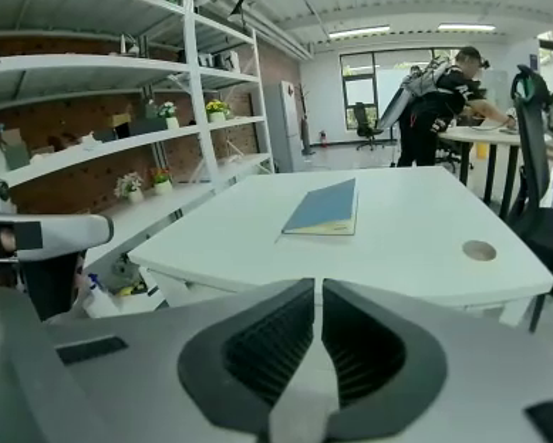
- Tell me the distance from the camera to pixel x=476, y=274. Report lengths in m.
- 0.23 metres
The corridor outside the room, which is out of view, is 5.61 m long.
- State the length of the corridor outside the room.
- The corridor outside the room is 5.61 m long.
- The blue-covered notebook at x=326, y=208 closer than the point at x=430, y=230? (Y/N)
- N
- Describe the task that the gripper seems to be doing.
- The gripper seems to be approaching the table, perhaps to pick up the item lying on it.
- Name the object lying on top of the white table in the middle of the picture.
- It is a notebook with a blue cover.
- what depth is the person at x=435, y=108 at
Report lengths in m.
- 1.20 metres
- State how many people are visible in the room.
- One person.
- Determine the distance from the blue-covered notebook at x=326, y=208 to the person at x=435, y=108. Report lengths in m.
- 1.53 metres
